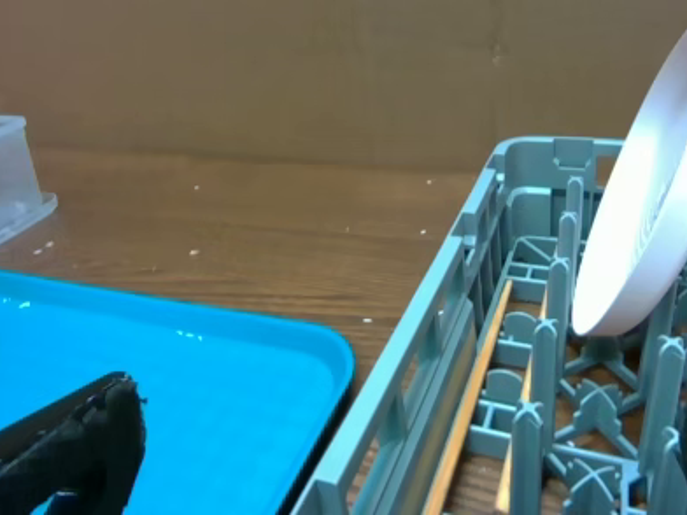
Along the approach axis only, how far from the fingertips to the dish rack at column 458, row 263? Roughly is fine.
~19 centimeters.
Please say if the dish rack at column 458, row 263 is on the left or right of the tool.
Right.
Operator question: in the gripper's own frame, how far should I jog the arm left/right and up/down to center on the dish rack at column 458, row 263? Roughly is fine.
2 centimeters right, then 9 centimeters down.
